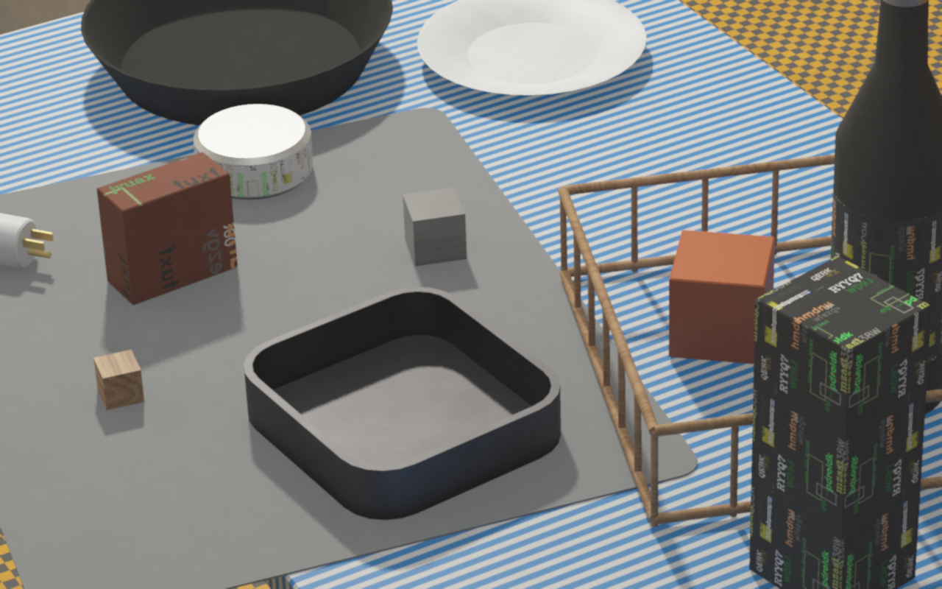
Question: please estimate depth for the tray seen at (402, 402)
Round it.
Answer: roughly 2.0 metres

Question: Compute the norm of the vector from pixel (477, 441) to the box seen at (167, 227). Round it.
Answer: roughly 0.3 metres

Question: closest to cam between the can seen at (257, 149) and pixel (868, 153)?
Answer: pixel (868, 153)

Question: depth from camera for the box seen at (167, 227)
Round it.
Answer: roughly 2.1 metres

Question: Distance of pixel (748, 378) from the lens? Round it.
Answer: roughly 2.0 metres

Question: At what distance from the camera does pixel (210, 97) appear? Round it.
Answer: roughly 2.2 metres

